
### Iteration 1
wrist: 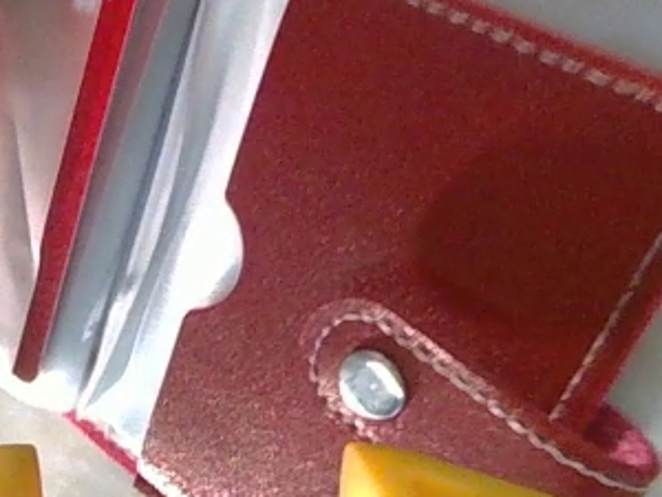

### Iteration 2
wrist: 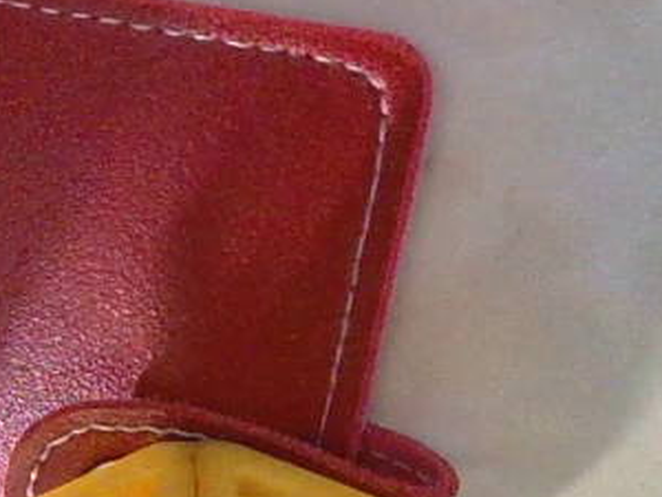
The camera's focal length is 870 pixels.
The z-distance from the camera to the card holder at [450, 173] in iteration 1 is 4.7 inches.
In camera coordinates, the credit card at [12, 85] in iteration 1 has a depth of 5.5 inches.
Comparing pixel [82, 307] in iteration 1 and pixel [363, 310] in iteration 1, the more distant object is pixel [82, 307] in iteration 1.
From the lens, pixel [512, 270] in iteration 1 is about 4.7 inches away.
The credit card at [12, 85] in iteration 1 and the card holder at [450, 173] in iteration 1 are 2.9 inches apart.
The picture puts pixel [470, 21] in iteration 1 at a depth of 4.5 inches.
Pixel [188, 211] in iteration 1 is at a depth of 5.6 inches.
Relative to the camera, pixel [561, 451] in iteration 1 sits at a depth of 4.8 inches.
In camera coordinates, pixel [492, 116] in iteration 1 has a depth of 4.5 inches.
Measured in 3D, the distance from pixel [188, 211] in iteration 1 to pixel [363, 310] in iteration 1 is 1.3 inches.
